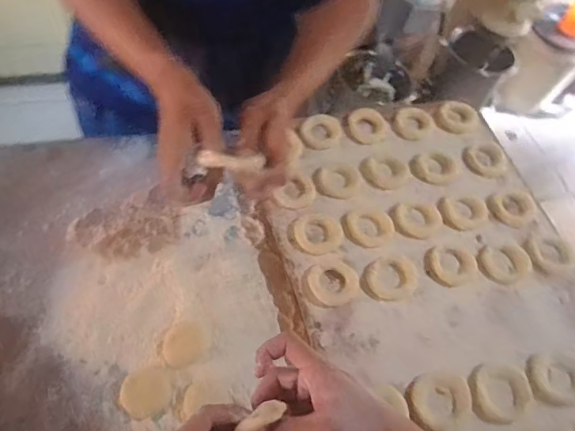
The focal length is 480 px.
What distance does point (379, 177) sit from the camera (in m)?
0.743

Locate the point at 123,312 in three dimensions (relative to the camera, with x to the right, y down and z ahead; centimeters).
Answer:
(-20.1, 12.0, 57.0)

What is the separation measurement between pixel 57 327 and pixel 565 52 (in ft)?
8.292

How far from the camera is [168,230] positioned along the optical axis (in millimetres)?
659

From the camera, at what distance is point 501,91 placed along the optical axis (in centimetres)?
238.7

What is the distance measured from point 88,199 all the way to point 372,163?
0.419m

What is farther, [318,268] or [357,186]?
[357,186]

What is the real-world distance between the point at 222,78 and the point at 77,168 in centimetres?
25.3

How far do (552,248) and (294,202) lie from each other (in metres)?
0.372

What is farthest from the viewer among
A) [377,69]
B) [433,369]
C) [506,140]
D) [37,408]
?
[506,140]

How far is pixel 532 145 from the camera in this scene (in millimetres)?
2309

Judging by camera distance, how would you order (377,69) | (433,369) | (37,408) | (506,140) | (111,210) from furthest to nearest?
1. (506,140)
2. (377,69)
3. (111,210)
4. (433,369)
5. (37,408)

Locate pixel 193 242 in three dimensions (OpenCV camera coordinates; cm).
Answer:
(-13.1, 3.8, 65.4)

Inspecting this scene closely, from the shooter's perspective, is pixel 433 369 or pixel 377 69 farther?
pixel 377 69

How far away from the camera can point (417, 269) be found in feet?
2.162

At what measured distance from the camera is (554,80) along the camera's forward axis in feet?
8.109

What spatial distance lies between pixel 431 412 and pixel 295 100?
0.407m

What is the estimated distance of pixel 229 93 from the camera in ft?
2.460

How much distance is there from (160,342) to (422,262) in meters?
0.359

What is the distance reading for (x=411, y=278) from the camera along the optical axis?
65.1 centimetres

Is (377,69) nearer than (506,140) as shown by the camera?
Yes

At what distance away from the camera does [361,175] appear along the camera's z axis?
0.737 m

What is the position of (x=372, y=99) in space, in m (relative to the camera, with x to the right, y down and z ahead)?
(0.321, -0.441, 1.941)
